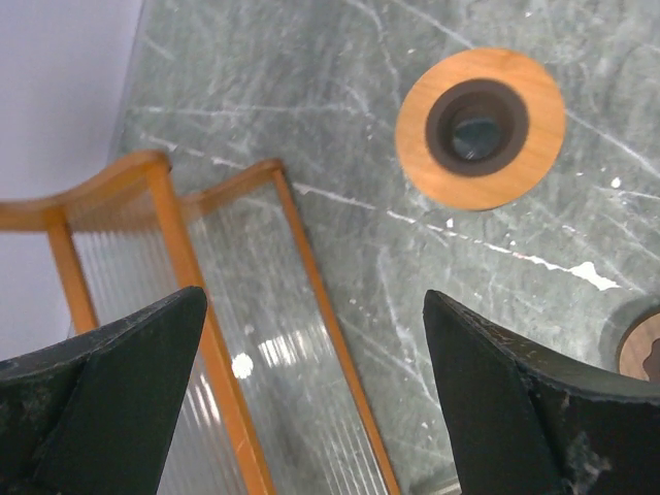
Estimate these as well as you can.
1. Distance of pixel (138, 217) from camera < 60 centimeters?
yes
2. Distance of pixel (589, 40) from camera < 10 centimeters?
no
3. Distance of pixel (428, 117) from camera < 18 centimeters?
no
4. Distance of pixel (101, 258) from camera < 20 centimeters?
no
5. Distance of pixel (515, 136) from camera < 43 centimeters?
yes
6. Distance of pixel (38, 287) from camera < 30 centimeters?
no
